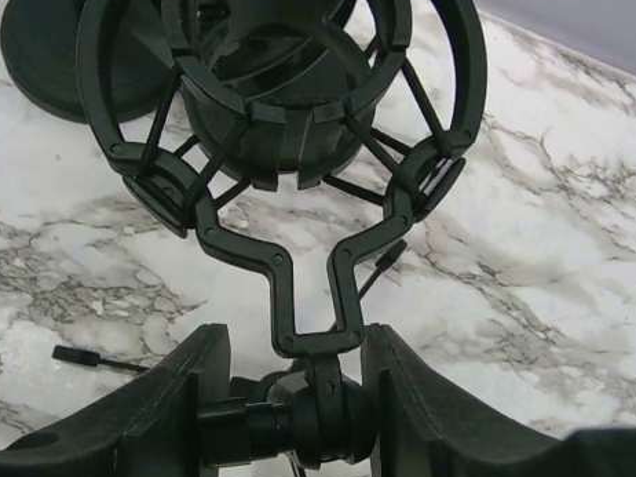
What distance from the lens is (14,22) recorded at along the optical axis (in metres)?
0.322

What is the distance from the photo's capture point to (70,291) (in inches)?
11.59

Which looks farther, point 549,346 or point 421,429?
point 549,346

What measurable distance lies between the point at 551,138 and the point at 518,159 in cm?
3.5

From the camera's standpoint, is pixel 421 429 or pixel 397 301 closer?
pixel 421 429

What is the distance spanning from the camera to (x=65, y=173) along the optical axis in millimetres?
315

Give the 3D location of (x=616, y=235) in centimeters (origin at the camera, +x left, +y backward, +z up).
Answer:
(-21.1, -38.1, 0.2)

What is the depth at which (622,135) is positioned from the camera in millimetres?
412

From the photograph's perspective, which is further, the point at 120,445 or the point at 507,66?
the point at 507,66

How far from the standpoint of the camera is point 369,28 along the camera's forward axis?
15.42 inches

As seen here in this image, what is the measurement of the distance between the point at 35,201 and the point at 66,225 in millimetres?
23

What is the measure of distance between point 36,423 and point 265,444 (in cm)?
20.9

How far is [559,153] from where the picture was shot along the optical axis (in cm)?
39.4

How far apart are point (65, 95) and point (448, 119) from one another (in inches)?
9.68

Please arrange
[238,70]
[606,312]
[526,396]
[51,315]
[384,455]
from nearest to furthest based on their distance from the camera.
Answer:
1. [384,455]
2. [238,70]
3. [51,315]
4. [526,396]
5. [606,312]

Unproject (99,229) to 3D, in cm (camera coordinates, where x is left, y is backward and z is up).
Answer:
(12.5, -30.9, 0.5)

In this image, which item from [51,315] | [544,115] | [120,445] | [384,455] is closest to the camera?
[120,445]

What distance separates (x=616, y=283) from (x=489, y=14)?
0.223 metres

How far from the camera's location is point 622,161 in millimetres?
404

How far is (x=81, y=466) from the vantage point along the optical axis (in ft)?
0.195

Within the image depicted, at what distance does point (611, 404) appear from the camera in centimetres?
33.8

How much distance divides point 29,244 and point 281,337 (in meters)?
0.226

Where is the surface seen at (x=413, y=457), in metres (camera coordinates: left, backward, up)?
(-0.015, -0.082, -0.034)
